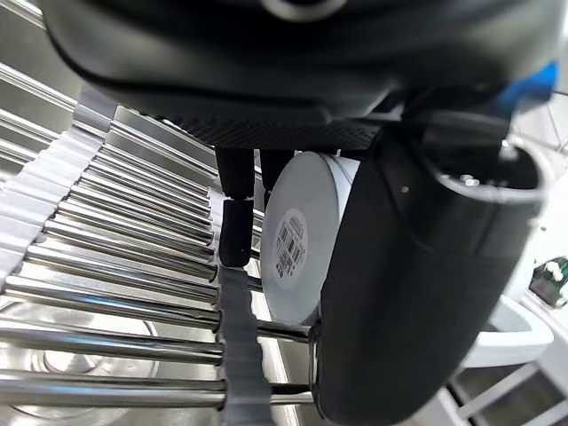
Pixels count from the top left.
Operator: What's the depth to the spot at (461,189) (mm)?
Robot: Approximately 43 mm.
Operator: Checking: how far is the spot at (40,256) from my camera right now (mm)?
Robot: Around 82 mm.
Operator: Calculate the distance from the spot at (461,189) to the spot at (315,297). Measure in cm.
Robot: It comes to 5.8 cm.
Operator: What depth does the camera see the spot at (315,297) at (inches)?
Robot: Somewhere near 3.5 in.
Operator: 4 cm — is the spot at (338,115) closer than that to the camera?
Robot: Nope
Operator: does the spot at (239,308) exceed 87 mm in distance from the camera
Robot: Yep
